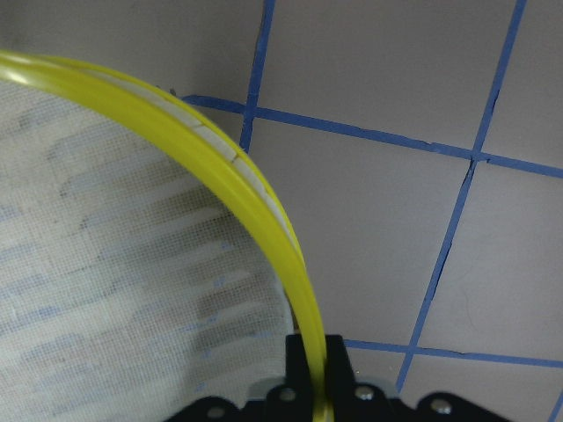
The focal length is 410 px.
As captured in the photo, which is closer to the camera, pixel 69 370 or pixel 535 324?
pixel 69 370

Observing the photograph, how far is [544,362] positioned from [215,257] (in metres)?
0.536

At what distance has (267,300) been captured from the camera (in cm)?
16.2

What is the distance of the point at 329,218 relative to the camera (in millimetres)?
426

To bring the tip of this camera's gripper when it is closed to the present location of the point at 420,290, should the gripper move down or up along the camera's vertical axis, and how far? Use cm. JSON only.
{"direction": "down", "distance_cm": 3.4}

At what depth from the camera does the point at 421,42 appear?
1.266 feet

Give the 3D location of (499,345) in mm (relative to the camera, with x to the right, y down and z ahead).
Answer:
(262, 169, 500)

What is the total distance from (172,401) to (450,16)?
393 mm

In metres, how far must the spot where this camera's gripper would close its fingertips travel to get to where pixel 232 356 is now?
0.036

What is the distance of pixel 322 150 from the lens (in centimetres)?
40.5

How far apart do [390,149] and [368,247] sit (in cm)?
10.8

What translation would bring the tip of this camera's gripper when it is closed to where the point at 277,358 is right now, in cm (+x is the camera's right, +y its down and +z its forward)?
(-1.5, 0.3, 1.2)

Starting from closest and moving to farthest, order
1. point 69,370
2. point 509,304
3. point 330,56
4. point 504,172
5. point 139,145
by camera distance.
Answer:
point 139,145, point 69,370, point 330,56, point 504,172, point 509,304

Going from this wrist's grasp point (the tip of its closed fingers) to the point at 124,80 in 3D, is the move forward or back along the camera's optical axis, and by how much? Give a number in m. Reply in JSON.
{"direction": "back", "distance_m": 0.035}

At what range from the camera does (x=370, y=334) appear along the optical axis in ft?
1.554

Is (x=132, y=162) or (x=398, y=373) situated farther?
(x=398, y=373)

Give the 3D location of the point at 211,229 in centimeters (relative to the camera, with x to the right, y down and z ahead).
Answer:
(-2.9, 0.8, 15.7)

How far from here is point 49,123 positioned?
14.4cm

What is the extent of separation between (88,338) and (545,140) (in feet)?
1.505

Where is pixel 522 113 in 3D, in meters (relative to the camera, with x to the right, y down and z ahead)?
(0.242, -0.097, 0.417)

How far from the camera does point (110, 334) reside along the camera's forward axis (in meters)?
0.166

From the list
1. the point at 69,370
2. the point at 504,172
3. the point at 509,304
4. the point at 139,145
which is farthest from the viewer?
the point at 509,304

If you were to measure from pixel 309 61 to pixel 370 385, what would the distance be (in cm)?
32.3

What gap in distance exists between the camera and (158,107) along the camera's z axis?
0.348 ft

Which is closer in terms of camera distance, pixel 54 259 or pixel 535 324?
pixel 54 259

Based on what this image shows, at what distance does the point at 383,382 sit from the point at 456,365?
0.447 m

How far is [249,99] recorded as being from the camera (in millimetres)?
383
